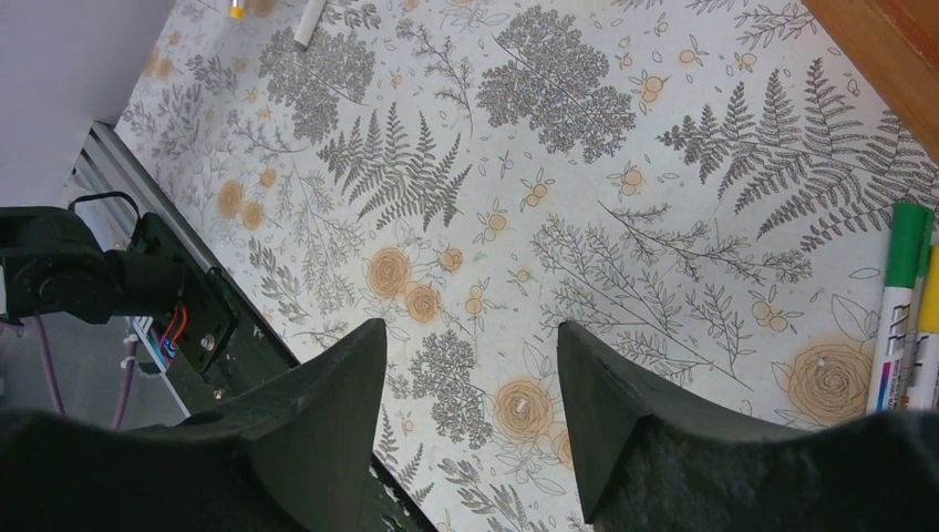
If the green cap @ (908, 211) were pushed toward the right edge of the photo, would it get horizontally farther from the white pen @ (301, 44)?
yes
If the gripper traveled in a straight line from the camera to each object, which trip would be longer, the green cap @ (908, 211) or the white pen @ (301, 44)?
the white pen
If the white pen @ (301, 44) were in the middle of the frame, which direction, left or right, would the camera turn to put the green cap @ (908, 211) there instead?
right
